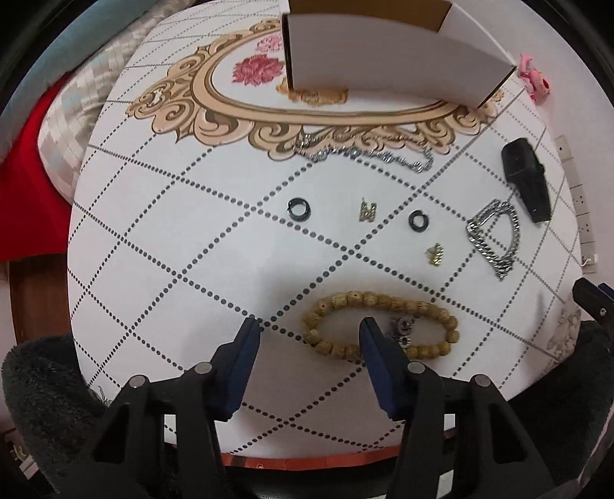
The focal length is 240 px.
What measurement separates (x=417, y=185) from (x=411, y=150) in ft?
0.089

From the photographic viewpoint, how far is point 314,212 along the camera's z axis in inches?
5.29

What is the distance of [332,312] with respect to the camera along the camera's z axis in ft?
0.424

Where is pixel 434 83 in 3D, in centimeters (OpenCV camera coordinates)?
(9.8, -13.8, 12.5)

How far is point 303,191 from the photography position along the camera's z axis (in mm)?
135

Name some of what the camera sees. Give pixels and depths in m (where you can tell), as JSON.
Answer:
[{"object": "table", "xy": [161, 238], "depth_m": 0.132}, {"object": "wooden bead bracelet", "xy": [368, 299]}, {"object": "open cardboard box", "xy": [383, 65], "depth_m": 0.114}, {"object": "thin sparkling chain", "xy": [364, 151]}]

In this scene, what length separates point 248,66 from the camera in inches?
5.72

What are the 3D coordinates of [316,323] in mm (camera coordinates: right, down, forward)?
(4, 34, 126)

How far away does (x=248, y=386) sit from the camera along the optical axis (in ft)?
0.411

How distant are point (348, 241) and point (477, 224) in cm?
9.9

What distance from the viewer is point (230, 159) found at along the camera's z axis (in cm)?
13.7

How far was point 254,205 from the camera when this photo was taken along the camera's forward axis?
134 millimetres

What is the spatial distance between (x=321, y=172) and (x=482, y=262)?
12.6 cm

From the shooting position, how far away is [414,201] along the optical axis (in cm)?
13.6

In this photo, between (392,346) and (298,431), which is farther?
(298,431)

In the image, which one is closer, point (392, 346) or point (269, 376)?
point (392, 346)

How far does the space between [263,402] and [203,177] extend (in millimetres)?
147
